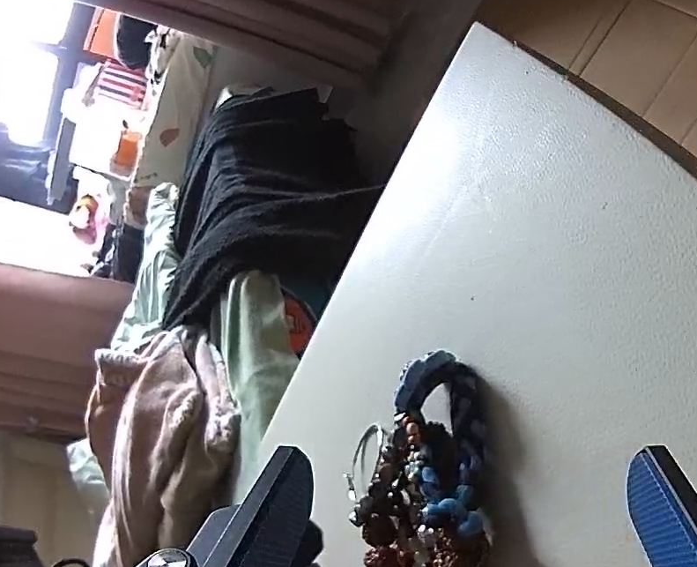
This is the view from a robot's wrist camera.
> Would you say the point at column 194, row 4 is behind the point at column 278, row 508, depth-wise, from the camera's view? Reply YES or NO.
YES
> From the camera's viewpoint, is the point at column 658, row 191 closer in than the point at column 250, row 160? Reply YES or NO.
YES
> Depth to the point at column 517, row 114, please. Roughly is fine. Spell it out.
twenty-four centimetres
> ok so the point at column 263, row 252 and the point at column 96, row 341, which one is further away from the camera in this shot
the point at column 96, row 341
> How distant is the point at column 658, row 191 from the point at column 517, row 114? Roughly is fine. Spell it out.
ten centimetres
